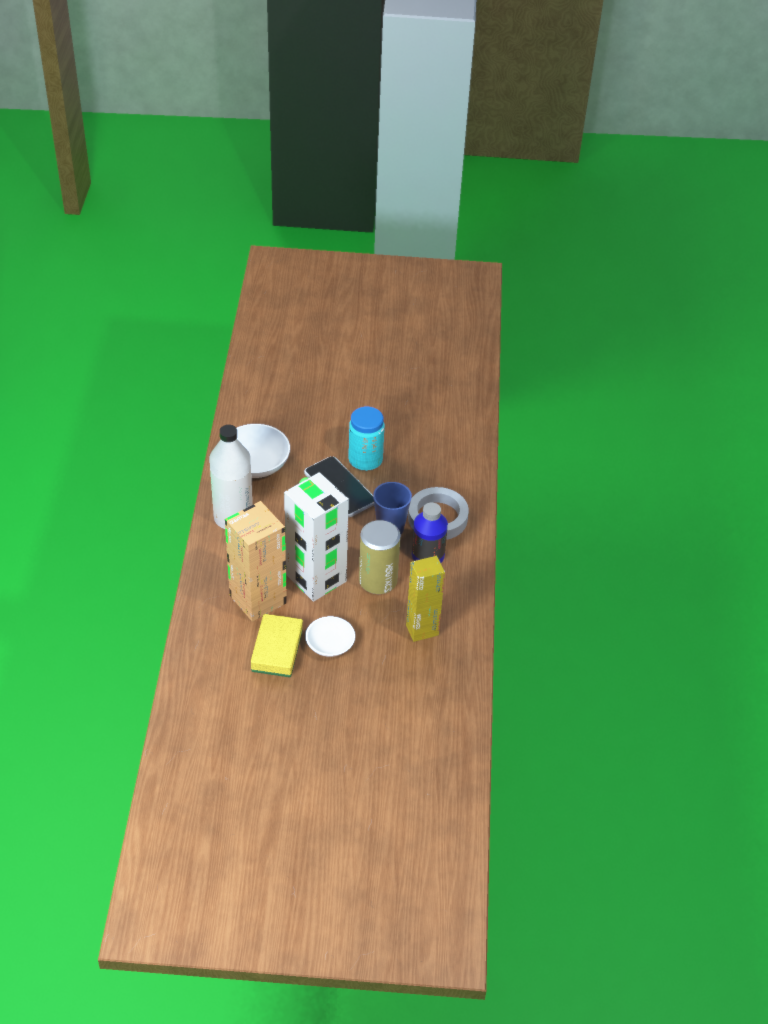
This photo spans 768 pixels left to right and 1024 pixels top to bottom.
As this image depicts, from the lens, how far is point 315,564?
7.897ft

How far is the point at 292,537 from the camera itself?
95.19 inches

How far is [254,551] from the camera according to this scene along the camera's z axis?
7.607ft

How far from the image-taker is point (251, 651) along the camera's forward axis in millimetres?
2398

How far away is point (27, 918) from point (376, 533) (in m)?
1.208

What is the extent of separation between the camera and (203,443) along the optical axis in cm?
393.6

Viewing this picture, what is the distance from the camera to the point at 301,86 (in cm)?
423.4

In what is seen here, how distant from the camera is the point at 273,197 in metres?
4.522

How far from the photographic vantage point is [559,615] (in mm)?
3575

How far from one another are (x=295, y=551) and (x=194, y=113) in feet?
9.773

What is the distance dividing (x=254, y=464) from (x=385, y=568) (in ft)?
1.274

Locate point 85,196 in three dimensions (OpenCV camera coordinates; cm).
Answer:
(-94.9, -100.3, 465.8)

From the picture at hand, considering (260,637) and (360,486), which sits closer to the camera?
(260,637)

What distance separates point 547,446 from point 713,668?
0.812m

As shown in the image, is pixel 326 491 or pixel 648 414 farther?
pixel 648 414

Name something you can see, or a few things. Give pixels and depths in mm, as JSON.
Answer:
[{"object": "bowl", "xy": [264, 448], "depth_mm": 2711}, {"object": "box", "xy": [256, 560], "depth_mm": 2337}]

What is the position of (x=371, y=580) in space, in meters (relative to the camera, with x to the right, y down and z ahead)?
(-0.021, 0.115, 2.462)

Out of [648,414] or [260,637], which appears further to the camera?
[648,414]
